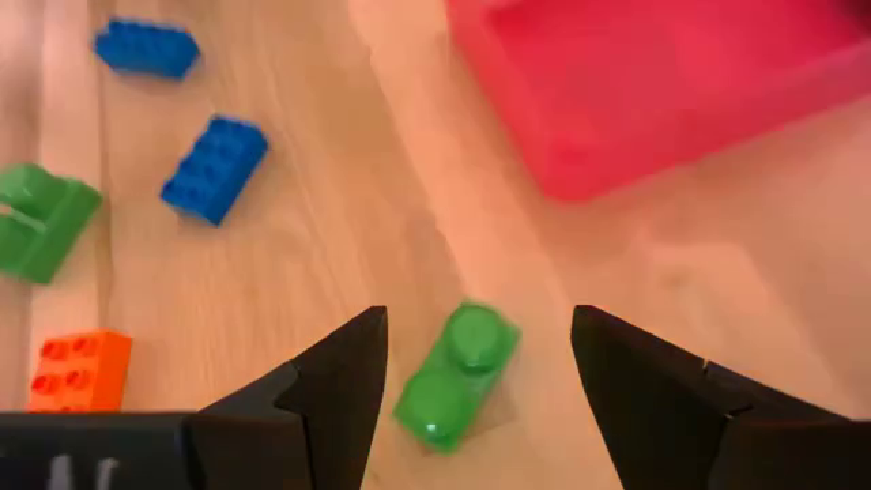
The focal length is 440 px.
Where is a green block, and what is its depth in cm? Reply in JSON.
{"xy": [456, 377], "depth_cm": 17.4}
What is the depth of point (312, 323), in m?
0.224
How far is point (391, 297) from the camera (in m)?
0.226
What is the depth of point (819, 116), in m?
0.246
